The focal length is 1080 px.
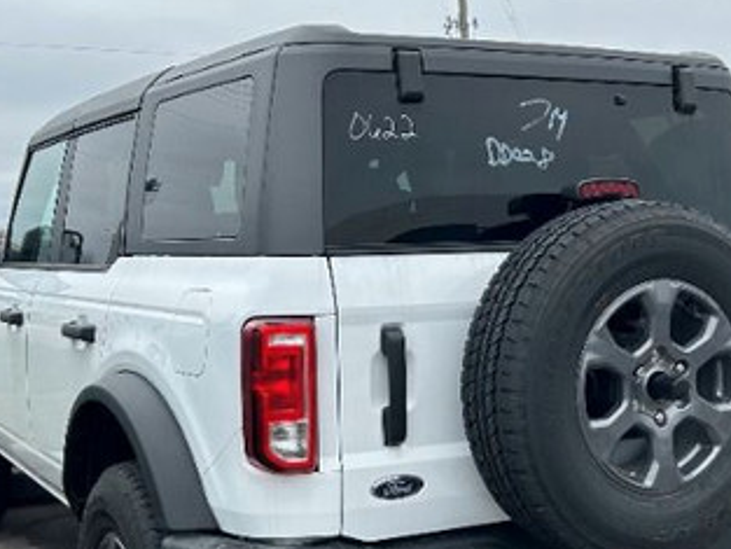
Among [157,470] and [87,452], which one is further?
[87,452]

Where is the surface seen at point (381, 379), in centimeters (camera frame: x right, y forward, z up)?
(4, 249, -24)

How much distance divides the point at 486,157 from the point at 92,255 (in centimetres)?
146

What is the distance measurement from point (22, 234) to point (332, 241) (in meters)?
2.43

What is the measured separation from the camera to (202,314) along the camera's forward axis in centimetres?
260

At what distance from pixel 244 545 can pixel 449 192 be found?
995 millimetres

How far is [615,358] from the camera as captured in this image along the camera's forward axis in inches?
97.4

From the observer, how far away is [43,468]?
3933 millimetres

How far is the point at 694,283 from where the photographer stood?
101 inches

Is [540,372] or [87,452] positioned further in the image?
[87,452]

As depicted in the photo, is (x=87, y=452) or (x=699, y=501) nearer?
(x=699, y=501)

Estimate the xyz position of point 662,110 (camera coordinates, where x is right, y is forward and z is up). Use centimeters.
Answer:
(86, 311, 47)

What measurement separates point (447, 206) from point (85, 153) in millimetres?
1761

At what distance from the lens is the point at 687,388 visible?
255 cm

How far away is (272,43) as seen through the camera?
2.69 metres

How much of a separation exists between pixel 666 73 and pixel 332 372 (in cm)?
142

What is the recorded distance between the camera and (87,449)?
3.34 meters

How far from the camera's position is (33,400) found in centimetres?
395

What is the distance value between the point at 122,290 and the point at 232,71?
0.73 meters

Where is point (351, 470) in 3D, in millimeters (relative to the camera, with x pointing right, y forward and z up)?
(-32, 2464, -450)

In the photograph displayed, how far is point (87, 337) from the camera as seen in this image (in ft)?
10.8
